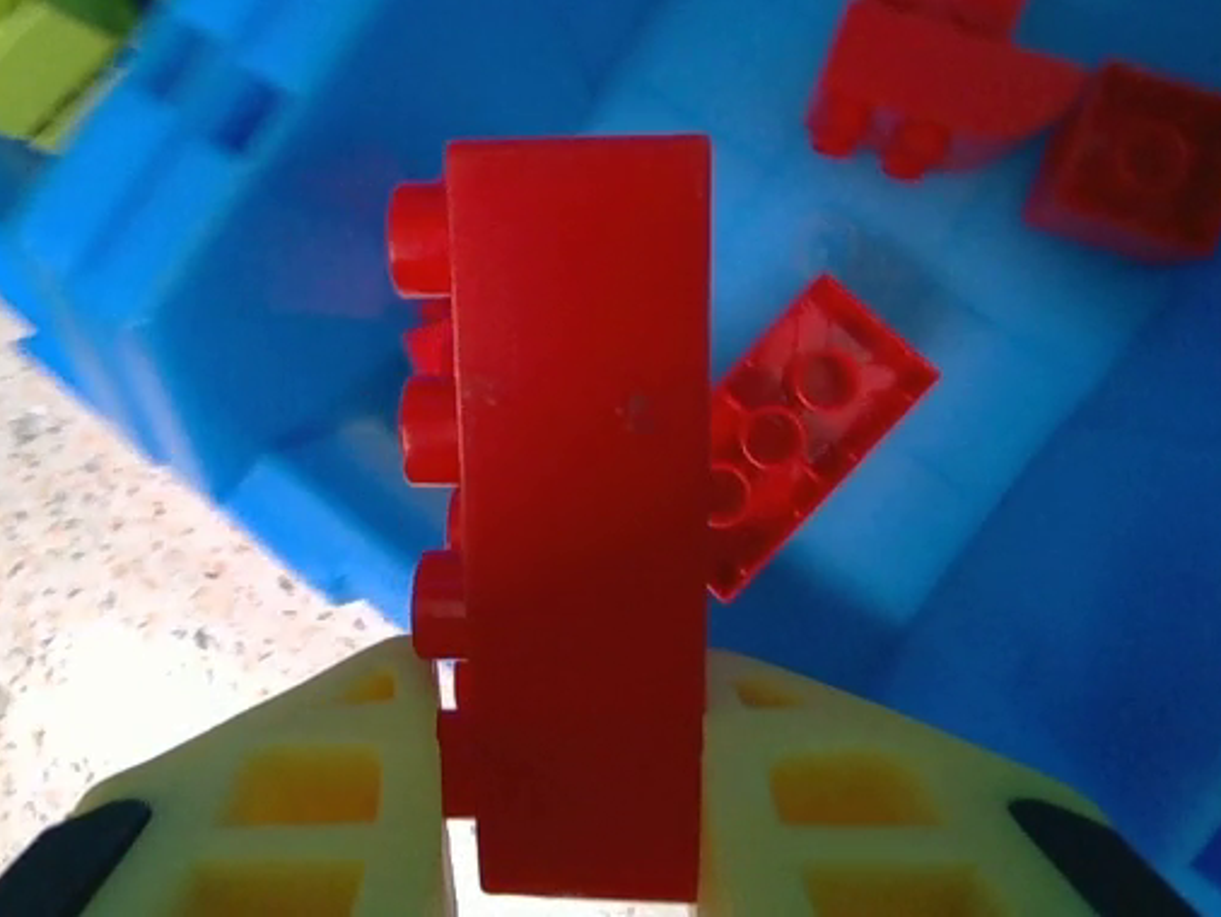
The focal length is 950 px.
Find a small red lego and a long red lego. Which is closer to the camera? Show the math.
Small red lego: at (1140, 179), depth ≈ 18.8 cm
Long red lego: at (565, 247), depth ≈ 7.0 cm
Comparison: 7.0 < 18.8
Answer: long red lego
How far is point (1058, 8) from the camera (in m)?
0.21
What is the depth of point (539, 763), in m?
0.08
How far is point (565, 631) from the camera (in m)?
0.07
